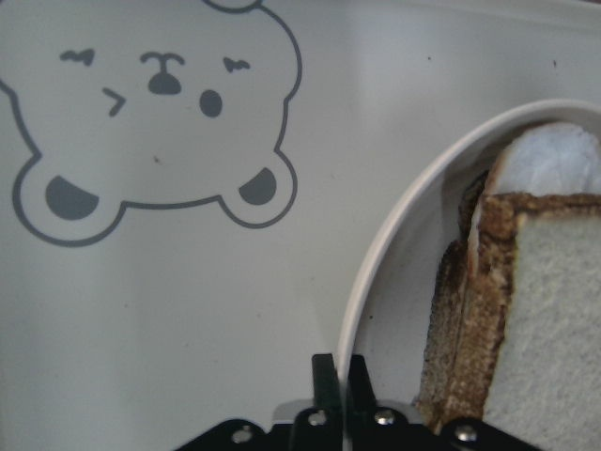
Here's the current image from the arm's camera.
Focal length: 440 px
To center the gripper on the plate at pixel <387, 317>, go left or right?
Relative to the end effector, the plate at pixel <387, 317> falls on the right.
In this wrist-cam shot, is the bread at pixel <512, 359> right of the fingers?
yes
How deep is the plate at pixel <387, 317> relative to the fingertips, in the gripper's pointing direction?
The forward distance from the fingertips along the tool axis to the plate at pixel <387, 317> is 35 millimetres.
